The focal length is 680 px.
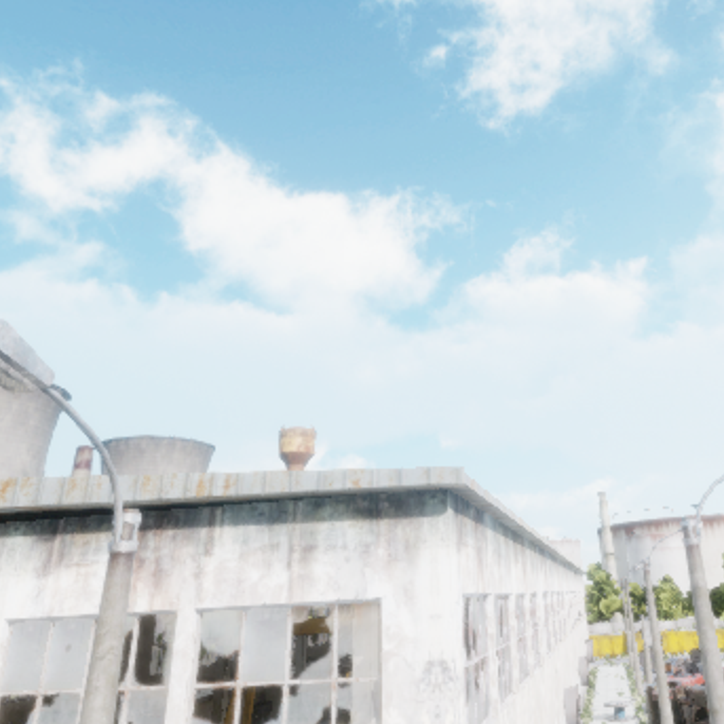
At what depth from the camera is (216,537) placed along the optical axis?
14.6m

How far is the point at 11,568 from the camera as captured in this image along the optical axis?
15916 millimetres

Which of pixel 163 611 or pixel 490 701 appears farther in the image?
pixel 490 701

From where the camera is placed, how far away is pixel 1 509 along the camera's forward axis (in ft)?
52.7

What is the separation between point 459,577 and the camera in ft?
44.1

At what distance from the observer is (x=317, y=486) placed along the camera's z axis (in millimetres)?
13482

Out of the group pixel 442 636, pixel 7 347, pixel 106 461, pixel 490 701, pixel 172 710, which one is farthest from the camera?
pixel 490 701

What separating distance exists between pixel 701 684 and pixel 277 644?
3521cm

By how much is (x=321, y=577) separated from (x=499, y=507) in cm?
508

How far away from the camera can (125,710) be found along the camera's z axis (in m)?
14.3

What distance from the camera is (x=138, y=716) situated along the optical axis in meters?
29.9

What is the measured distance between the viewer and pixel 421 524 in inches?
519

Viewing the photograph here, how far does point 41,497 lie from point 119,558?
8.59 meters

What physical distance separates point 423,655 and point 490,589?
15.7 ft

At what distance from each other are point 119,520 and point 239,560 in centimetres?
672

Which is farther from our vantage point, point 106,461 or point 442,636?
point 442,636

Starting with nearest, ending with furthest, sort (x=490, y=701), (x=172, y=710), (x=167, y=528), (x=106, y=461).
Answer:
(x=106, y=461) < (x=172, y=710) < (x=167, y=528) < (x=490, y=701)

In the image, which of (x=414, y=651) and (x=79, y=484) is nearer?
(x=414, y=651)

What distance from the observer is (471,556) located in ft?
48.8

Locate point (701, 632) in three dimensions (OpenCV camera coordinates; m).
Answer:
(5.48, 4.36, 10.35)

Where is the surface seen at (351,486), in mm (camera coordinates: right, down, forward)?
(-45, 2367, 13249)

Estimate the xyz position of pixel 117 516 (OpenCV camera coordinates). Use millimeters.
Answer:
(-2456, 1616, 7903)

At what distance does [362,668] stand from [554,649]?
1873 cm
